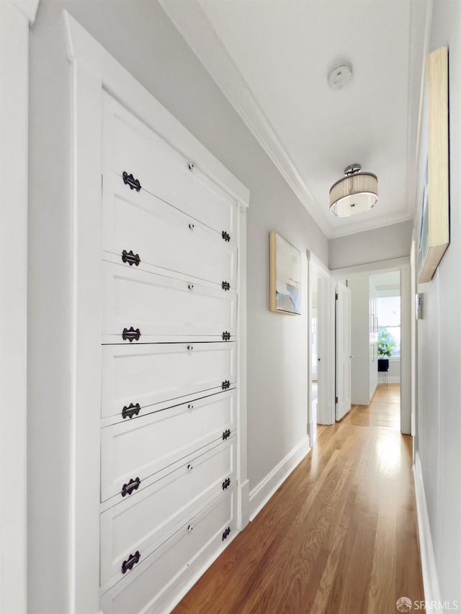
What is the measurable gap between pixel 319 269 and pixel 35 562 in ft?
11.6

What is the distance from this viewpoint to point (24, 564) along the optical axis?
0.80m

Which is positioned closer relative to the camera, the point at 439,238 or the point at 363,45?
the point at 439,238

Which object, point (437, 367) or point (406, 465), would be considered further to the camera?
point (406, 465)

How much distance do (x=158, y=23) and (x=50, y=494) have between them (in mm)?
1825

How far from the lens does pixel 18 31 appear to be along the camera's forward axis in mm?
814

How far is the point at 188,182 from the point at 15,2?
796 millimetres

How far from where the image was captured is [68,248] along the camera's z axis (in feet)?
3.11

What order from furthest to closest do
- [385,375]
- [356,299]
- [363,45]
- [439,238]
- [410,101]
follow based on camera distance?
[385,375]
[356,299]
[410,101]
[363,45]
[439,238]

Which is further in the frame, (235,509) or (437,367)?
(235,509)

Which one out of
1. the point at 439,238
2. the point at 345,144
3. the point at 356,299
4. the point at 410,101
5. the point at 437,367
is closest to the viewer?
the point at 439,238

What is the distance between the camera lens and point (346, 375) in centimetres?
478

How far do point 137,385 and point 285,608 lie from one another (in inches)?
46.6

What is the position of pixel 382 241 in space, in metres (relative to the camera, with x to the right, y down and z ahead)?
(1.91, -0.83, 3.93)

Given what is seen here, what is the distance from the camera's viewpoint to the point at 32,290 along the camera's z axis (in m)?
0.85

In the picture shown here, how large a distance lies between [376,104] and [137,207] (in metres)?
1.85

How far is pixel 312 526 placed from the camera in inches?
76.3

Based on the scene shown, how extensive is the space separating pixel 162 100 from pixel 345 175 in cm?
212

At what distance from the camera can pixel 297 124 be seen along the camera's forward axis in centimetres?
227

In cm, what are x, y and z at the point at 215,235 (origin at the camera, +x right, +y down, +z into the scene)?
(-8, -39, 169)

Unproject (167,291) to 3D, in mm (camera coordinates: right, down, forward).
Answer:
(-273, -69, 1350)

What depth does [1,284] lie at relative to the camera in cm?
77

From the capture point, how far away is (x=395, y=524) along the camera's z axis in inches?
76.2
